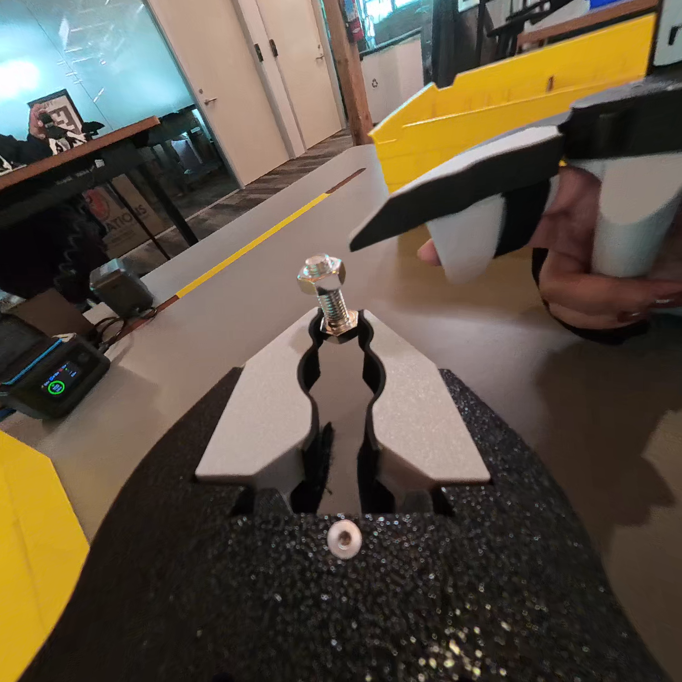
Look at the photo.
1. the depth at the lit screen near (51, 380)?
27.5 centimetres.
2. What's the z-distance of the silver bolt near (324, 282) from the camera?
10.7 centimetres.
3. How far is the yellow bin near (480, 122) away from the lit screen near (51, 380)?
45.5 centimetres.
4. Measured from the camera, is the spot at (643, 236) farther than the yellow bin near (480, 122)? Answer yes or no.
No.
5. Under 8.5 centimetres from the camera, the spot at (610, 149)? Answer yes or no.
No.
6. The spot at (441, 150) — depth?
27.2 centimetres.
